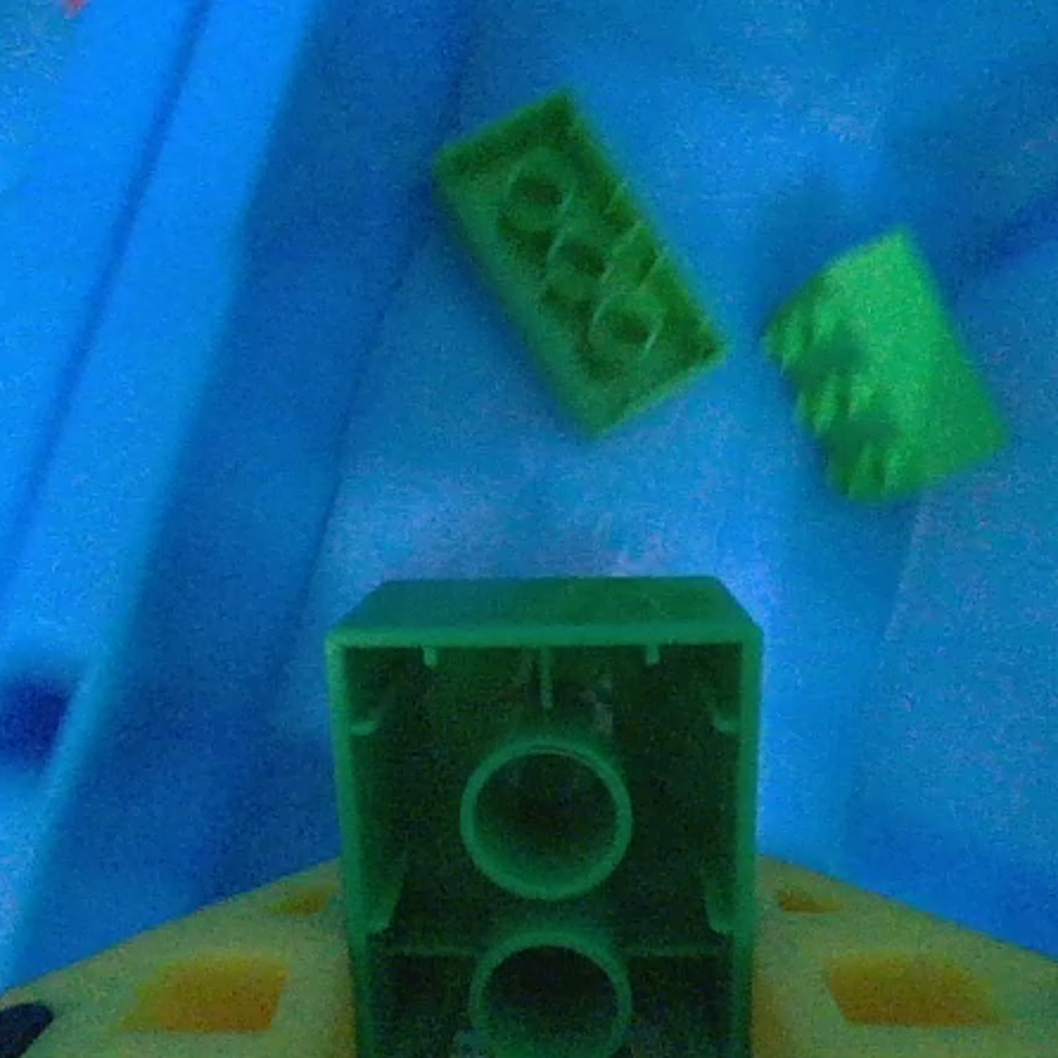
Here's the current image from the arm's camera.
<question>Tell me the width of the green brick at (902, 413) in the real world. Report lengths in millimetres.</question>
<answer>34 mm</answer>
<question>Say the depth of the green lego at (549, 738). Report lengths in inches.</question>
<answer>2.9 in</answer>
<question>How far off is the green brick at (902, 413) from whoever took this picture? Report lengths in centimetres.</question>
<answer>17.9 cm</answer>
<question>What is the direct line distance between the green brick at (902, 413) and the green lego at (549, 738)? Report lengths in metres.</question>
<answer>0.133 m</answer>
